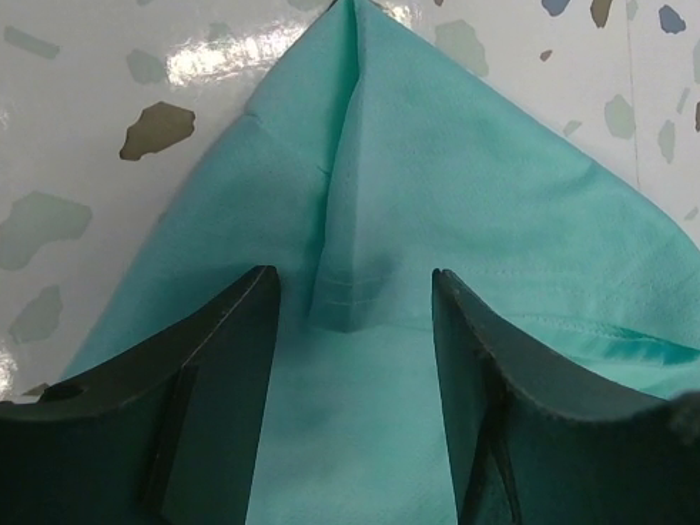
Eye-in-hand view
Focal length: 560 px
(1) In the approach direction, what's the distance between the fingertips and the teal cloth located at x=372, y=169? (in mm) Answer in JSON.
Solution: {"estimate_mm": 27}
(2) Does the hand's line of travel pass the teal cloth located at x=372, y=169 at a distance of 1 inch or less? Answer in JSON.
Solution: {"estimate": true}
